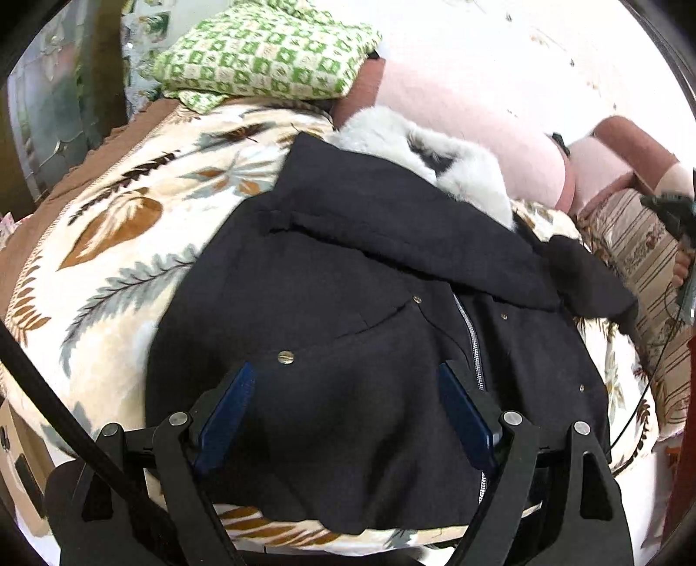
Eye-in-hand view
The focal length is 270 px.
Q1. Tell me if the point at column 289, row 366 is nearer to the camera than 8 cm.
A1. No.

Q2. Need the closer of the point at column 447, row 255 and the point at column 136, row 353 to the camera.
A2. point at column 136, row 353

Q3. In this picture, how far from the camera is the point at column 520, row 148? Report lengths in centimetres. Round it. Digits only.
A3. 56

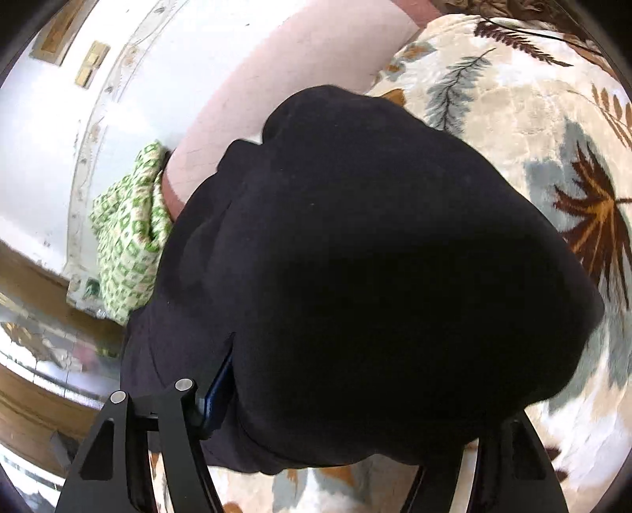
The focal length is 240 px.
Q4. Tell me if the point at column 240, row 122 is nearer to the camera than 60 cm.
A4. Yes.

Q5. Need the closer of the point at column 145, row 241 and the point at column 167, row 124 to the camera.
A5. point at column 145, row 241

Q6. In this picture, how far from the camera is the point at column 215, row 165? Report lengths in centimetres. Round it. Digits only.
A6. 43

